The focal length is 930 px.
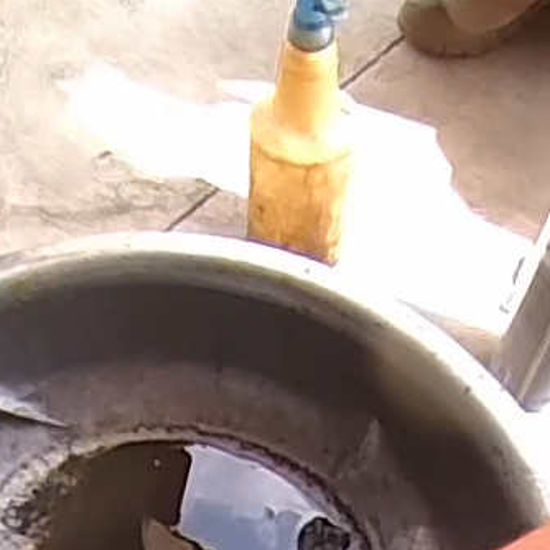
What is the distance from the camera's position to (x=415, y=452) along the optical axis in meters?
0.615

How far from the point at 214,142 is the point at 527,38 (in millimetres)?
341

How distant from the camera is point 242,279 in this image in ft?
2.072

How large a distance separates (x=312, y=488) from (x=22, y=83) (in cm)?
50.8

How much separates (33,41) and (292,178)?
417 mm

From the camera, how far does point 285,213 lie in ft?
2.357

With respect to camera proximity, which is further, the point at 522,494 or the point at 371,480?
the point at 371,480

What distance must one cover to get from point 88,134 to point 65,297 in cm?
31.1

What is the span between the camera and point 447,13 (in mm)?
937

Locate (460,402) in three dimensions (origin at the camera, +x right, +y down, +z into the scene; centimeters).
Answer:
(11.5, 7.9, 57.5)

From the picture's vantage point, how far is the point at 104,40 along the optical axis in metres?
0.965

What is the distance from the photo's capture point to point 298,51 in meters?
0.625

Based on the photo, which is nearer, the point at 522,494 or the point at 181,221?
the point at 522,494

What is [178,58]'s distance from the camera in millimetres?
966

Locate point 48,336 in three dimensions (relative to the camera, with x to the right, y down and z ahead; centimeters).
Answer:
(-15.9, 4.3, 64.5)

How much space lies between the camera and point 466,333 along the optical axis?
77.5 centimetres

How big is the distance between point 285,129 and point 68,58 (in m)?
0.364

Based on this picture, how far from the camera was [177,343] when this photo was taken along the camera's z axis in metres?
0.662

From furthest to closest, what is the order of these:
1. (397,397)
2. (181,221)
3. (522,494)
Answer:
1. (181,221)
2. (397,397)
3. (522,494)

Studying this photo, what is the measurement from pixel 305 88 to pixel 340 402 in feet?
0.720

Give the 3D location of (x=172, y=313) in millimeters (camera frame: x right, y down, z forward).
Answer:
(-72, 27, 647)

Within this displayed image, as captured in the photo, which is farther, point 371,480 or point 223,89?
point 223,89

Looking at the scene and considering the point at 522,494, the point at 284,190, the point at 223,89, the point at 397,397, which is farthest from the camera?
the point at 223,89
